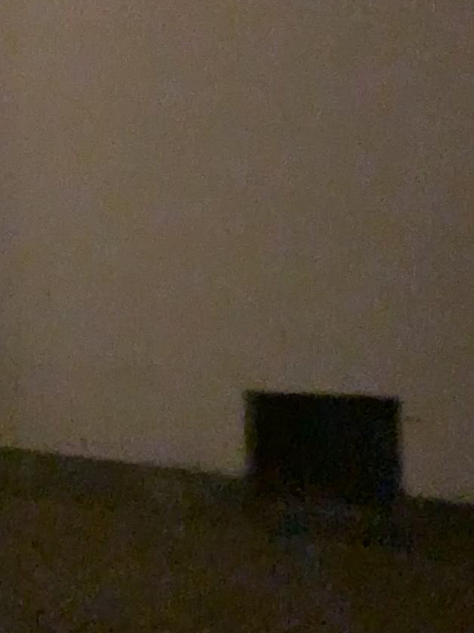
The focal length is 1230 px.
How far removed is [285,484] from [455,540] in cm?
65

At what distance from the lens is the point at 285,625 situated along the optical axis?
12.6ft

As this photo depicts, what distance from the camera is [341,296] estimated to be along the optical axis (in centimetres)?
427

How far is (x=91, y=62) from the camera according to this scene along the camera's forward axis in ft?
15.6

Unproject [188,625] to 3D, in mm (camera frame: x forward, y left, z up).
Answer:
(3853, 151, -958)

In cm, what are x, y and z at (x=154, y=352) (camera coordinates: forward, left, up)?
(470, 32, -14)

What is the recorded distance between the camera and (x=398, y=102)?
13.5 feet

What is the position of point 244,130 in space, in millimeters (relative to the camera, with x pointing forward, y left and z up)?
(4416, -30, 671)

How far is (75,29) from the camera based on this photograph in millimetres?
4767

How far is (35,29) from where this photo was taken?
15.9 ft

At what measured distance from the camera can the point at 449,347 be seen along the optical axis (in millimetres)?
4090

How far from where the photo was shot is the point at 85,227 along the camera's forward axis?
15.9 ft

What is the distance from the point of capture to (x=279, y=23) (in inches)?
170
